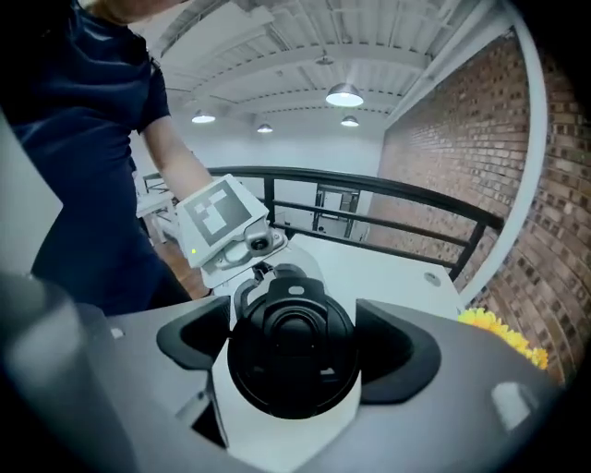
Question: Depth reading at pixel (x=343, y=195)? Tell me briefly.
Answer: The z-distance from the camera to pixel (x=343, y=195) is 4.85 m.

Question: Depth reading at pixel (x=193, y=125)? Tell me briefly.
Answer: The z-distance from the camera to pixel (x=193, y=125) is 2.74 m.

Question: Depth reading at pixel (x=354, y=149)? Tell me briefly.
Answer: The z-distance from the camera to pixel (x=354, y=149) is 3.99 m.

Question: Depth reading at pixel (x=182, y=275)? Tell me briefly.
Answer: The z-distance from the camera to pixel (x=182, y=275) is 1.50 m.

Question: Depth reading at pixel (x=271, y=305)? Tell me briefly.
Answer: The z-distance from the camera to pixel (x=271, y=305) is 0.08 m.

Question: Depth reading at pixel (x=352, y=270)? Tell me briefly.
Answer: The z-distance from the camera to pixel (x=352, y=270) is 0.37 m.

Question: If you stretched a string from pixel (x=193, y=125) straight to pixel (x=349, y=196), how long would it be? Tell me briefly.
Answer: Taking depth into account, pixel (x=193, y=125) and pixel (x=349, y=196) are 5.48 m apart.

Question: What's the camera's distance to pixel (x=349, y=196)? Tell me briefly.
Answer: Along the camera's viewing axis, pixel (x=349, y=196) is 4.83 m out.

